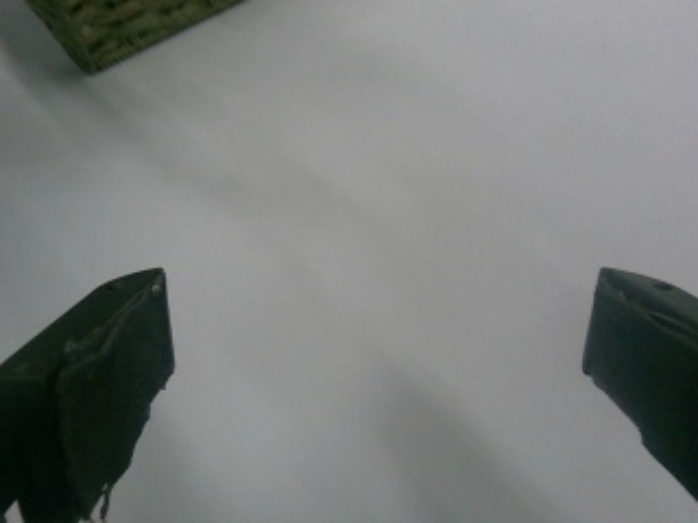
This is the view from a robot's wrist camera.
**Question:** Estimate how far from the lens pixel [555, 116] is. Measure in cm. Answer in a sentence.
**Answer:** From the viewpoint of this photo, pixel [555, 116] is 23 cm away.

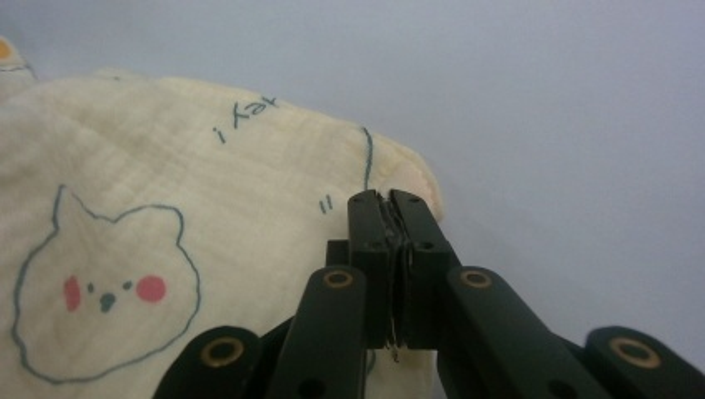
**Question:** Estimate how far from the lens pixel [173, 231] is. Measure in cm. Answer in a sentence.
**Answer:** From the viewpoint of this photo, pixel [173, 231] is 11 cm away.

